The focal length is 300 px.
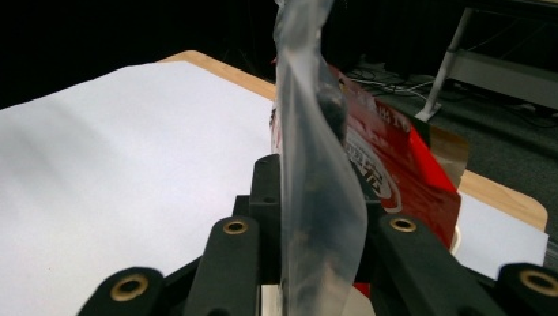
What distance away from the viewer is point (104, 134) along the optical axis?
0.476 meters

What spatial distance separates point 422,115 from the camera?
1658 mm

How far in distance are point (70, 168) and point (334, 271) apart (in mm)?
463

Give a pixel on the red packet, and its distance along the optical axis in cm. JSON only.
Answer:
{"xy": [398, 172], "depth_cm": 13.5}

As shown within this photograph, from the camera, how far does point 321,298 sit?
3.06 inches

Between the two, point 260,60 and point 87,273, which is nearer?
point 87,273

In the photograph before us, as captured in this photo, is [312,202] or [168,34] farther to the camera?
[168,34]

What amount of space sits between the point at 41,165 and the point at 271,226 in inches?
18.84

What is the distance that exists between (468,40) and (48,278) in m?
1.941

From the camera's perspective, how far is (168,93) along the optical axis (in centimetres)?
57.4

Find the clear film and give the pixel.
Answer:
[316, 199]

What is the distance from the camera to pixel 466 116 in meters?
1.703

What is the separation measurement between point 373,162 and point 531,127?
2.029 meters

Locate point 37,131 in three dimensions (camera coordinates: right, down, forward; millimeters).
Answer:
(-394, -43, 475)

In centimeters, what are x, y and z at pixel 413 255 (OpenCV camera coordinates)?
(2.8, 2.1, 6.2)

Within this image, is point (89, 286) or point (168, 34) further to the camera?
point (168, 34)

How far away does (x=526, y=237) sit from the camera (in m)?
0.345

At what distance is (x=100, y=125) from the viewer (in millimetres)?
493

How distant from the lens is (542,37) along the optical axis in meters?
1.403
